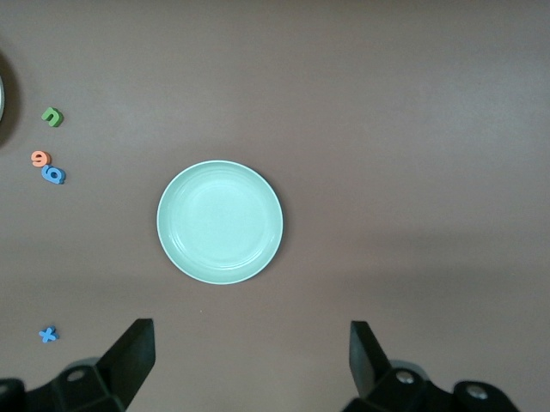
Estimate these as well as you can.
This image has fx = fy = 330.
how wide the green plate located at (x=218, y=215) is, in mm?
Somewhere near 198 millimeters.
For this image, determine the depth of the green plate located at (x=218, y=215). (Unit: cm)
It's about 54.0 centimeters away.
